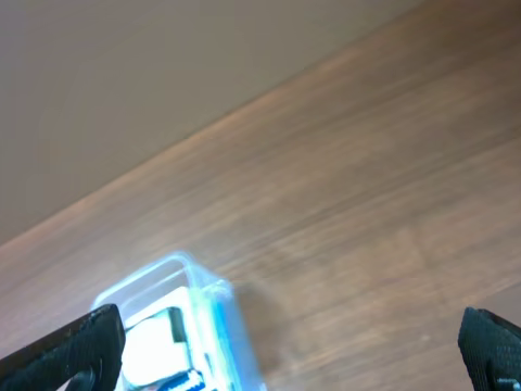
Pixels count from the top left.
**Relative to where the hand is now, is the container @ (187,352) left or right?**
Easy: left.

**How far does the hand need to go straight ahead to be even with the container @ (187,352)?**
It's 16 centimeters.

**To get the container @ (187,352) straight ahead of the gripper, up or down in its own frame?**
Shift down.

